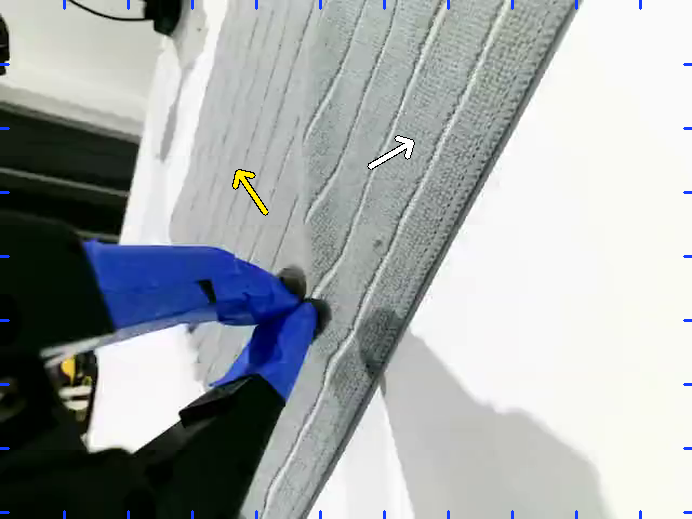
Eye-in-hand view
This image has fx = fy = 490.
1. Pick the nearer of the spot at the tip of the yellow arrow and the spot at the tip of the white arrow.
the spot at the tip of the white arrow
